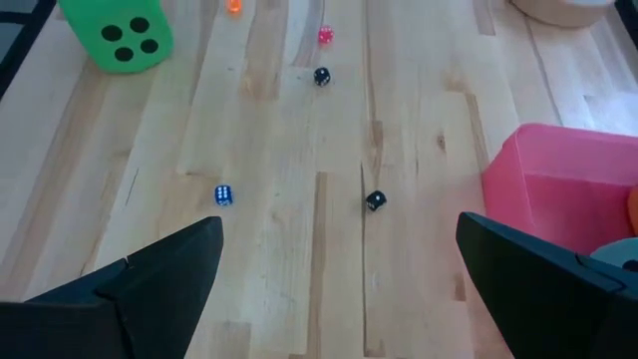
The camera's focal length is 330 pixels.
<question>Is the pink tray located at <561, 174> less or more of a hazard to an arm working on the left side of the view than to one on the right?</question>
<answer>Less</answer>
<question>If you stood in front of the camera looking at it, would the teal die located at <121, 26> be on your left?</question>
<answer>No</answer>
